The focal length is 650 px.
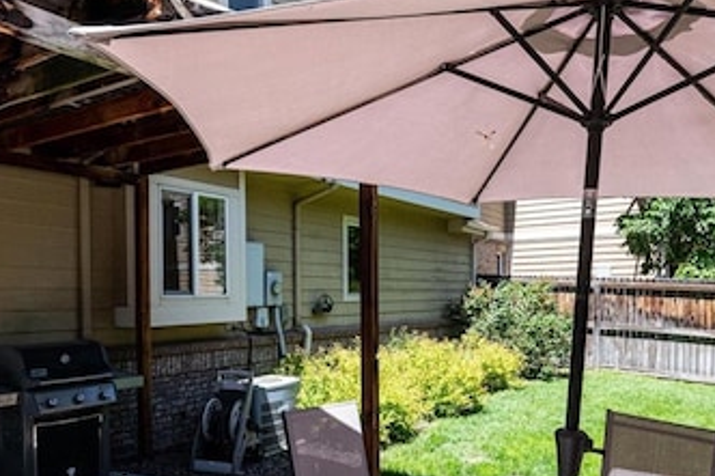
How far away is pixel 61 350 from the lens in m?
4.87

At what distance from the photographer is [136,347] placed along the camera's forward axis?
627cm

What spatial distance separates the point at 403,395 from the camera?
23.6 ft

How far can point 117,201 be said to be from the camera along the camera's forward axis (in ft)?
21.5

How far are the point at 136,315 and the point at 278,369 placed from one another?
7.22ft

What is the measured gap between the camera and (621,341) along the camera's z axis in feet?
38.6

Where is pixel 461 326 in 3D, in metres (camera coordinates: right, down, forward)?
(2.16, 1.90, 13.73)

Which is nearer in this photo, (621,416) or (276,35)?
(276,35)

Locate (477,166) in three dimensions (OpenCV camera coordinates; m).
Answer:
(0.62, -0.36, 3.56)

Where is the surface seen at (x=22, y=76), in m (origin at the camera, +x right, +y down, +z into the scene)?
(-2.04, -0.97, 3.91)

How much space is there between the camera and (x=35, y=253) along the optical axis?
5.71m

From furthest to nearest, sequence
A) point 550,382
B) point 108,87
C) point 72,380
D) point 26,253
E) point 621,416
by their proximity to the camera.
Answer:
point 550,382, point 26,253, point 72,380, point 108,87, point 621,416

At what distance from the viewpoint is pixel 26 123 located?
16.5 feet

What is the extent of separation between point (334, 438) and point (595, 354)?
32.0 ft

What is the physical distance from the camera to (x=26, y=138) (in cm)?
511

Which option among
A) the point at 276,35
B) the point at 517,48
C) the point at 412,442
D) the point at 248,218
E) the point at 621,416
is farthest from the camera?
the point at 248,218

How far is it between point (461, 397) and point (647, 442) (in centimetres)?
538

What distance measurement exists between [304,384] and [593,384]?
5.11 metres

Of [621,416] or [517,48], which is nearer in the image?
[517,48]

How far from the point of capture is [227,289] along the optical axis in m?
7.41

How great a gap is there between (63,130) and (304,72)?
10.3ft

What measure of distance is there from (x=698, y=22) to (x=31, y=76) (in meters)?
3.45

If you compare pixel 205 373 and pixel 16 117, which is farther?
pixel 205 373
